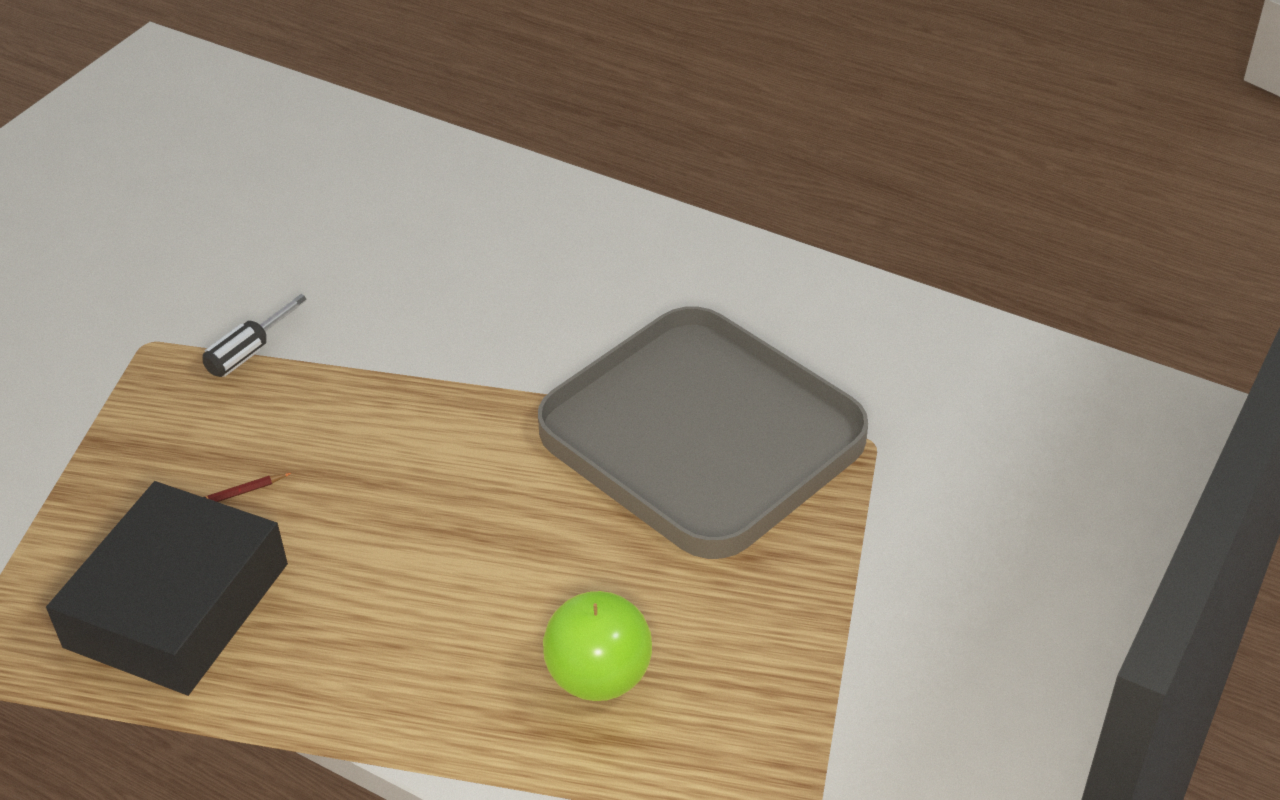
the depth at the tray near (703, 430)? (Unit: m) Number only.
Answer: 1.4
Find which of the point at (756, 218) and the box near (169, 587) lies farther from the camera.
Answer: point at (756, 218)
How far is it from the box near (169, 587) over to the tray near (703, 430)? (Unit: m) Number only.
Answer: 0.4
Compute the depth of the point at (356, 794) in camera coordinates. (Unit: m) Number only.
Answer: 1.9
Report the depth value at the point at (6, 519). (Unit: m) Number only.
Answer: 1.3
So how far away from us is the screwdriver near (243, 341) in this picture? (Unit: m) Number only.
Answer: 1.4
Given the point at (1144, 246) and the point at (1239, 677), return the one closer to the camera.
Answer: point at (1239, 677)
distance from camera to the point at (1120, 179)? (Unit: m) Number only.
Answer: 2.7
